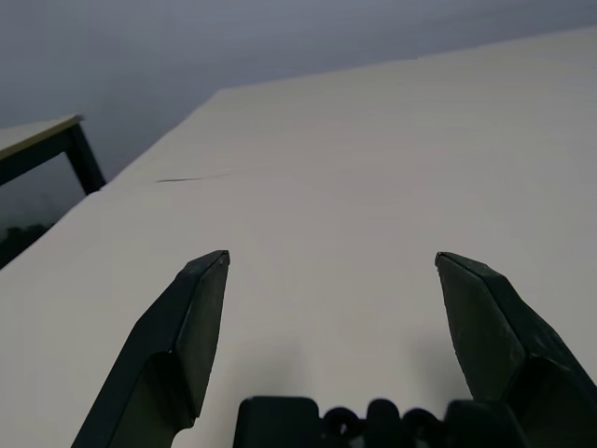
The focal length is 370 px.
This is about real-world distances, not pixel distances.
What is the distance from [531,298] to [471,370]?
0.100 meters

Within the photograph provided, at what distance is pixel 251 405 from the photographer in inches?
2.58

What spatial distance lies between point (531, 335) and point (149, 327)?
0.081m

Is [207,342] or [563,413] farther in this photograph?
[207,342]

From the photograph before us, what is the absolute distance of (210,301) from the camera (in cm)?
9.9

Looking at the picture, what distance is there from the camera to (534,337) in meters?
0.077

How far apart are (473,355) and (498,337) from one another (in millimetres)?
14

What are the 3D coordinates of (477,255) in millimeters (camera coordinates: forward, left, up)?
(202, -99, -16)

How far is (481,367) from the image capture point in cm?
8.9

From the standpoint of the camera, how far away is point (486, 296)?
8.9 cm

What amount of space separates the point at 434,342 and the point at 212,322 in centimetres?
10.7

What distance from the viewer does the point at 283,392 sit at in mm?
154

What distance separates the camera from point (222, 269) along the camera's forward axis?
0.113m

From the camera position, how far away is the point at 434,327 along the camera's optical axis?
6.61 inches

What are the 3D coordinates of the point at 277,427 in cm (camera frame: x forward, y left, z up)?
(6.1, 0.3, -3.4)

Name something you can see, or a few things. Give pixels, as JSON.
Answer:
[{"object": "dark-legged side table", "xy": [43, 140]}]

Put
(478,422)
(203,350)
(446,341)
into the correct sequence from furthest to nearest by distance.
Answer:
1. (446,341)
2. (203,350)
3. (478,422)

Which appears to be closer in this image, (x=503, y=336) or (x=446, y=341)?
(x=503, y=336)
